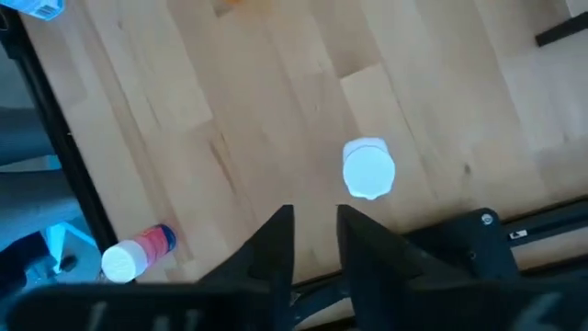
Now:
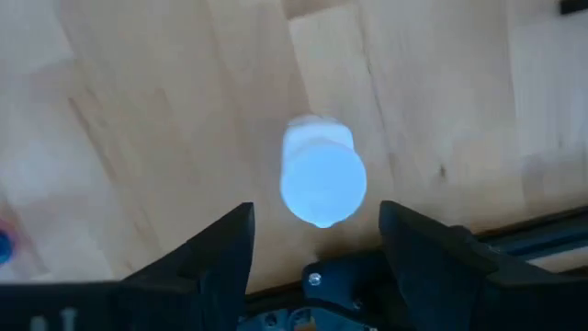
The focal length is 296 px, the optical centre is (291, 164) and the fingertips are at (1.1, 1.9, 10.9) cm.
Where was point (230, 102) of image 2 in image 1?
[306, 134]
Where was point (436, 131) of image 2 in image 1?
[455, 140]
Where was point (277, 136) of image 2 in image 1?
[340, 153]
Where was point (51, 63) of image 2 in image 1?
[199, 123]
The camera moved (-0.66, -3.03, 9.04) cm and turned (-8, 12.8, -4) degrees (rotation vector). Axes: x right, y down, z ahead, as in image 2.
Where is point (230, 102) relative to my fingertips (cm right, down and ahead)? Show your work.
Match in image 1: (306, 134)
Lens distortion: small, but there's too little parallax to triangulate reliably
Estimated depth ≈ 18.7 cm
Right of the camera = (x − centre x) × depth ÷ focal length = (230 − 291) × 18.7 ÷ 296 = -3.9 cm
Down from the camera = (y − centre y) × depth ÷ focal length = (102 − 164) × 18.7 ÷ 296 = -3.9 cm
From the fingertips = (right, down, depth) − fingertips = (-3.9, -3.9, 18.7) − (1.1, 1.9, 10.9) = (-5.0, -5.8, 7.8) cm
Between the fingers? no
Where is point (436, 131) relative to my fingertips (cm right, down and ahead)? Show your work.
Match in image 1: (455, 140)
Lens distortion: small
With the camera's turn undone = (455, 140) rotated by (8, -12.8, 4) degrees = (381, 110)
Shift in x = 381 − 436 = -55 px
Pixels from centre = 381 − 291 = 90 px
Depth = (focal length × move right − pixels from centre × move ahead) ÷ shift = (296 × (-0.66) − 90 × 9.04) ÷ (-55) = (-195.36 − 813.6) ÷ (-55) = -1008.96 ÷ (-55) = 18.3 cm
Right of the camera = (x − centre x) × depth ÷ focal length = (436 − 291) × 18.3 ÷ 296 = 9.0 cm
Down from the camera = (y − centre y) × depth ÷ focal length = (131 − 164) × 18.3 ÷ 296 = -2.0 cm
From the fingertips = (right, down, depth) − fingertips = (9.0, -2.0, 18.3) − (1.1, 1.9, 10.9) = (7.9, -3.9, 7.4) cm
Between the fingers? no
